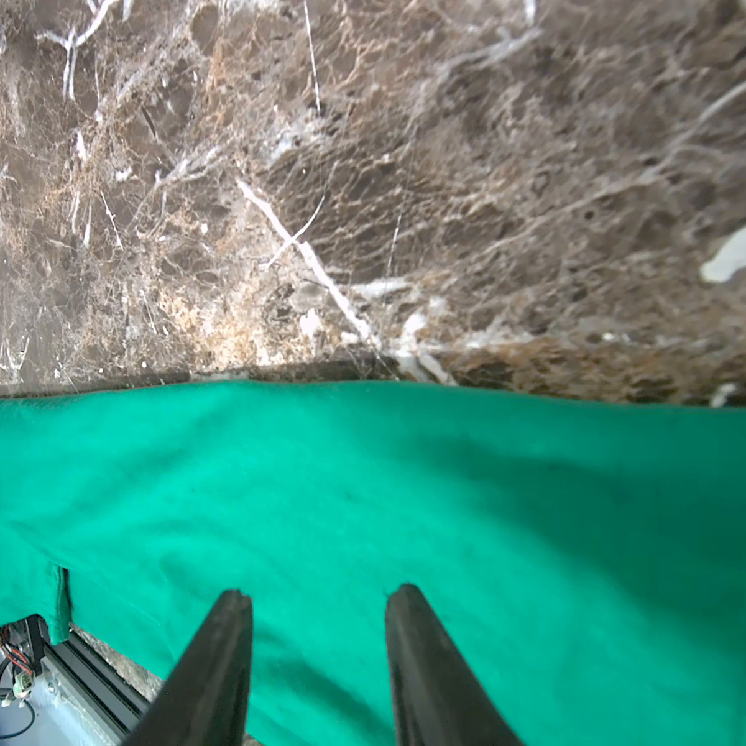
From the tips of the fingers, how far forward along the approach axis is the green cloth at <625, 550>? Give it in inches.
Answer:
0.4 in.
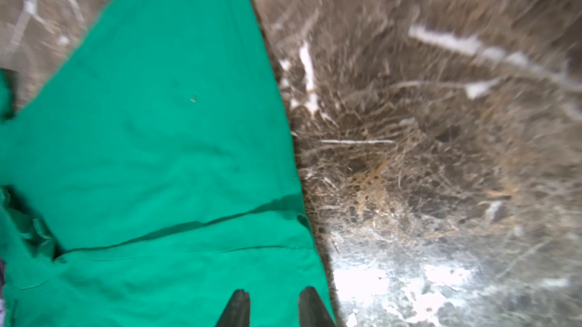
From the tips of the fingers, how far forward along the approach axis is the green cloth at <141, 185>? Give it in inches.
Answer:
4.8 in.
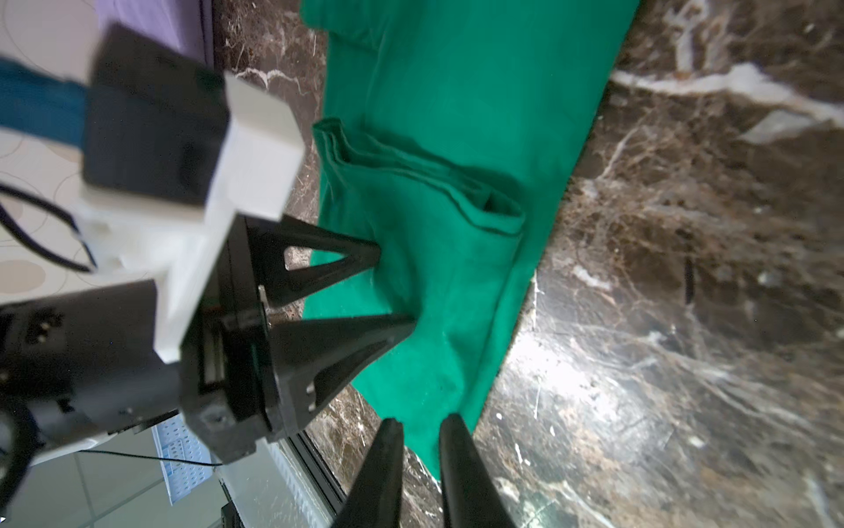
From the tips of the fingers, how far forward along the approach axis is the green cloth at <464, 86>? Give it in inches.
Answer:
3.8 in.
